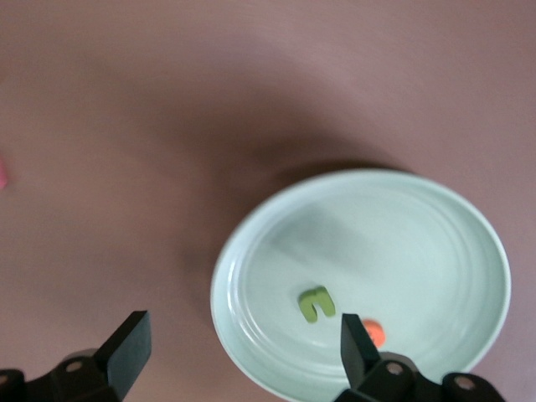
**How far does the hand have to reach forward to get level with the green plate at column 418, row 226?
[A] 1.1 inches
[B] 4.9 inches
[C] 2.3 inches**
[C] 2.3 inches

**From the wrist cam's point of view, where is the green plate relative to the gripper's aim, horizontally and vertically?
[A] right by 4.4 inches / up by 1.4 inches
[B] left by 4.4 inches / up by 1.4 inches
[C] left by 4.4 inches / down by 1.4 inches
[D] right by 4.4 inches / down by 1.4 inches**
[A] right by 4.4 inches / up by 1.4 inches

